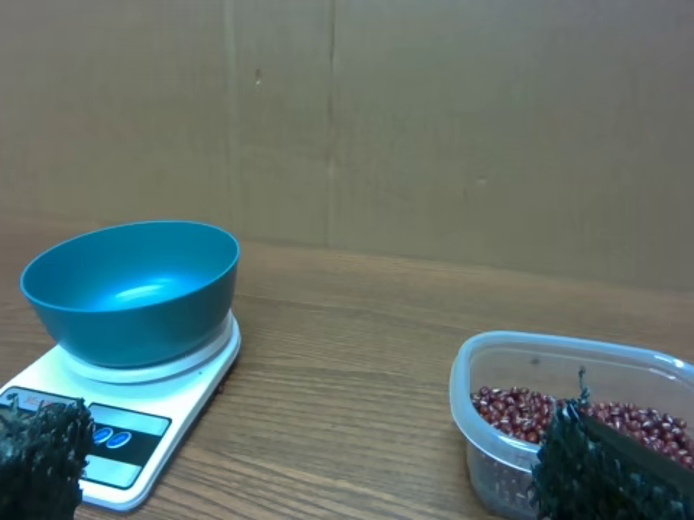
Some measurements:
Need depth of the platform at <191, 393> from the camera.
34.6 cm
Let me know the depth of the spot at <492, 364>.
33.7 cm
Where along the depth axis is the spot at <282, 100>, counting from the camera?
59.7 cm
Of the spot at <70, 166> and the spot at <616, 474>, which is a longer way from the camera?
the spot at <70, 166>
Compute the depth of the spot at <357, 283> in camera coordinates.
56.5 cm
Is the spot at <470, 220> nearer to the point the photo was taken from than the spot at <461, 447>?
no
